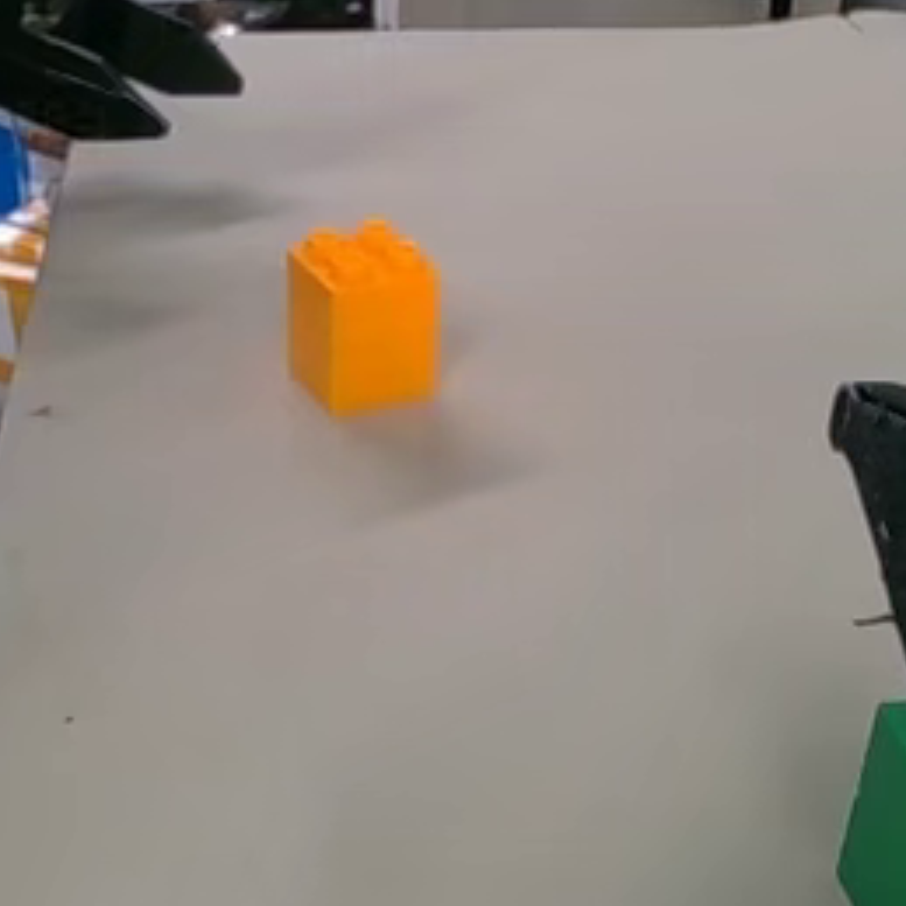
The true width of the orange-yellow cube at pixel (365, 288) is forty-one millimetres.
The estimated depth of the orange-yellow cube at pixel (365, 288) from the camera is three hundred fifty-two millimetres.
